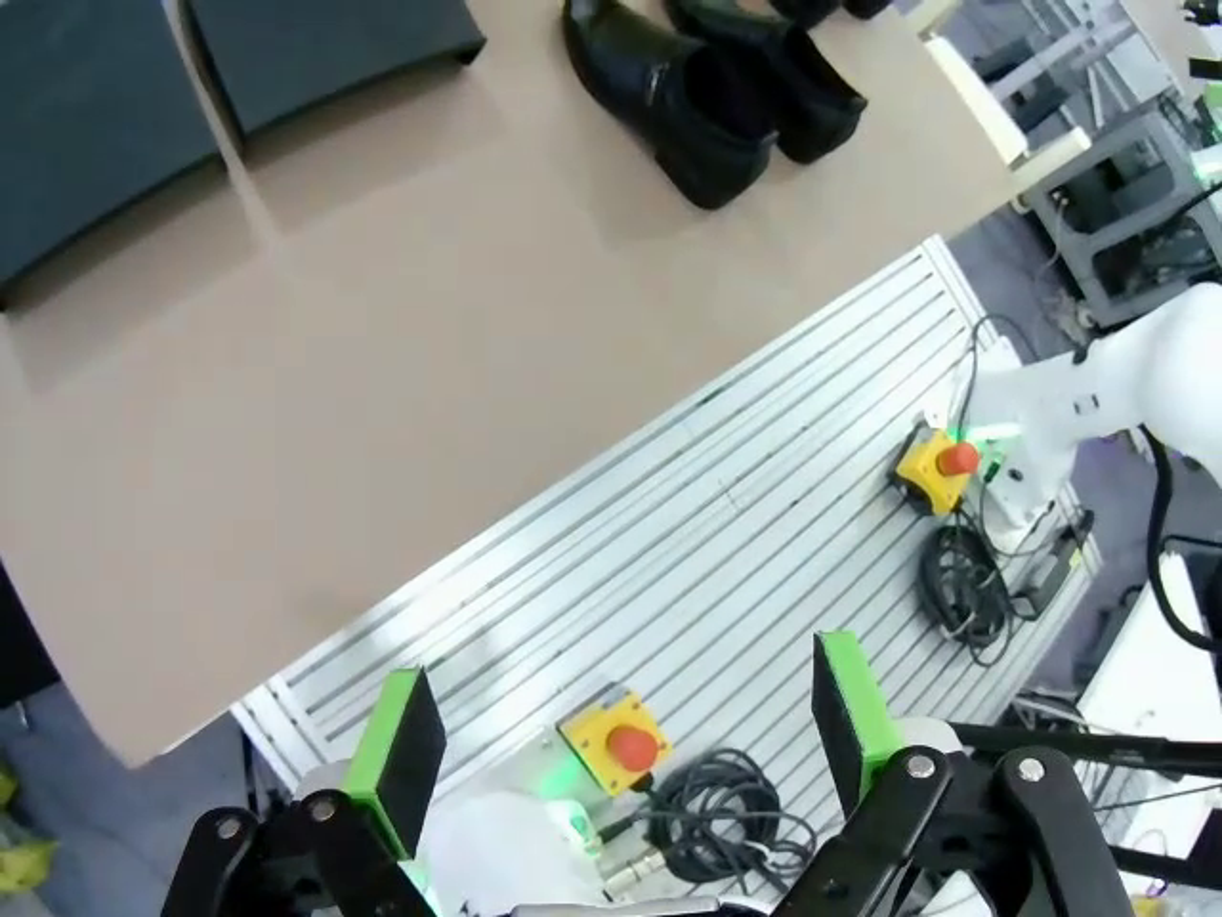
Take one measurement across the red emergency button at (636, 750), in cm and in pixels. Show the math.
Real span ~ 4.3 cm
Edges: (607, 741), (655, 756)
Span in the image = sqrt((655 - 607)**2 + (756 - 741)**2) = 50 px
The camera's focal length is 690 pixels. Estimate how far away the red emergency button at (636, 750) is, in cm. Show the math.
Depth = focal length * real span / span in the image = 690 * 4.3 / 50 = 59.3 cm
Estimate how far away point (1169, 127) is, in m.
1.511
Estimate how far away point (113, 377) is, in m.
0.422
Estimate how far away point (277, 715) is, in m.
0.554
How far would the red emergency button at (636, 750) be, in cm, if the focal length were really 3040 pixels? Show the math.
Depth = focal length * real span / span in the image = 3040 * 4.3 / 50 = 261.4 cm
